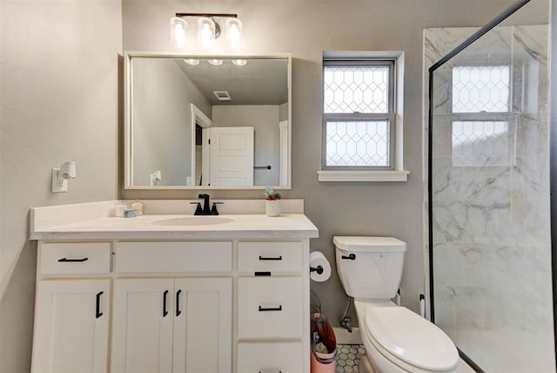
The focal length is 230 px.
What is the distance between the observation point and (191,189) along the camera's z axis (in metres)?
1.51

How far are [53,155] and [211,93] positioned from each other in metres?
0.88

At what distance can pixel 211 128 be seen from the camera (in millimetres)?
1485

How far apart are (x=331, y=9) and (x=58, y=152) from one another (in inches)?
68.8

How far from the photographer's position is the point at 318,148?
59.7 inches

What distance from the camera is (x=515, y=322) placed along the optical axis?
1.23 m

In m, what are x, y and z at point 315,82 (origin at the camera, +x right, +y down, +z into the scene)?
(0.24, -0.69, 1.50)

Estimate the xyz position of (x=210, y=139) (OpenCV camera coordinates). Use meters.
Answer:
(-0.45, -0.31, 1.49)

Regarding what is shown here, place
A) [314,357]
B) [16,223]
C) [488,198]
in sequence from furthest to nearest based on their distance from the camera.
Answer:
[488,198]
[314,357]
[16,223]

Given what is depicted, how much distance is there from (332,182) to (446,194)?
725 millimetres

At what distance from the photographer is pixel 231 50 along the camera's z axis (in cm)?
149

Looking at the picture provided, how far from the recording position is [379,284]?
130 centimetres

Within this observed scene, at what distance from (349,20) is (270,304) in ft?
5.76

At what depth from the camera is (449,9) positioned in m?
1.49

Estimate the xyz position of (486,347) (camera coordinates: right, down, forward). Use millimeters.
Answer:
(1179, 912, 1293)

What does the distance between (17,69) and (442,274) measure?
7.77 feet

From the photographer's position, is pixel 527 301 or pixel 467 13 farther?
pixel 467 13

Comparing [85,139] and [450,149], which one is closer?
[85,139]

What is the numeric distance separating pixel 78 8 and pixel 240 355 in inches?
71.8

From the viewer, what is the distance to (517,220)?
48.9 inches

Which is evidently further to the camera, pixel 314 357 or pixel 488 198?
pixel 488 198

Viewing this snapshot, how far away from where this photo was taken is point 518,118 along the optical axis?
4.07ft

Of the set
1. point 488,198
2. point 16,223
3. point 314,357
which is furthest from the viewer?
point 488,198
